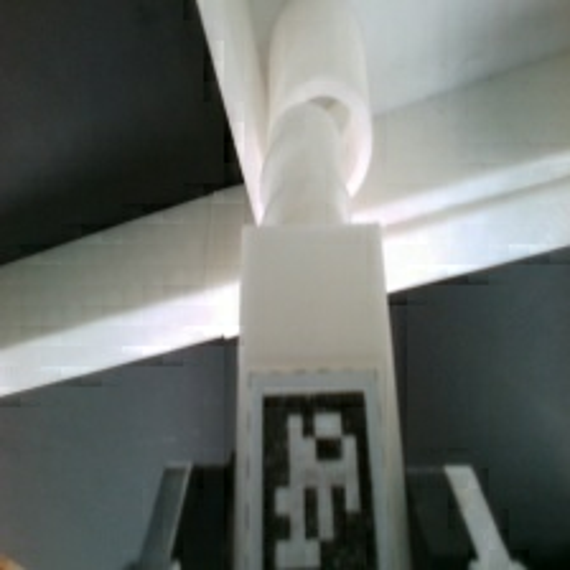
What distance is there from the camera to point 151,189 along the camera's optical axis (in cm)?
17.7

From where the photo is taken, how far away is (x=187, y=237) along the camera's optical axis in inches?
6.80

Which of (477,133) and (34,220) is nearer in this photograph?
(477,133)

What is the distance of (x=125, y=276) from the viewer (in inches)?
6.80

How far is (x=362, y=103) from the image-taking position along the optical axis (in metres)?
0.127

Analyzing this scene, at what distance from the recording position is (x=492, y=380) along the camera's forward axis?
0.847 ft

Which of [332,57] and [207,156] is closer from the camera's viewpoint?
[332,57]

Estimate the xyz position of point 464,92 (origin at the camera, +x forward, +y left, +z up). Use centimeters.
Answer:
(15.7, -6.8, 4.1)

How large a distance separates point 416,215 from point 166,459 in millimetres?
224

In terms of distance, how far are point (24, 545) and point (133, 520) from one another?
12.3 cm

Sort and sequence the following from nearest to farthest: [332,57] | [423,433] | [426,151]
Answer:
[332,57] → [426,151] → [423,433]

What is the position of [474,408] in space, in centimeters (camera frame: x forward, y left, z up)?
(27.4, -12.6, -4.9)

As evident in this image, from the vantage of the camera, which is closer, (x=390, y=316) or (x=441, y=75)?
(x=441, y=75)

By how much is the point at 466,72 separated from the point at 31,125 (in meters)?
0.171

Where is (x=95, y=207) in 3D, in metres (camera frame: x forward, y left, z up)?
(0.181, 0.087, 0.018)

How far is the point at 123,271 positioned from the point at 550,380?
257 millimetres

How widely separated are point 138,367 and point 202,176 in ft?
0.341

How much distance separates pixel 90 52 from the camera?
14.7 cm

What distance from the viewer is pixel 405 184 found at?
14.8 centimetres

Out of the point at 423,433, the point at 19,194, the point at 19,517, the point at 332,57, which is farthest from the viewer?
the point at 19,517

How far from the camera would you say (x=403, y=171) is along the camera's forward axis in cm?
15.1

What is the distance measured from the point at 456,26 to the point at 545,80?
3.6 cm

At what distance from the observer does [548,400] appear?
271mm
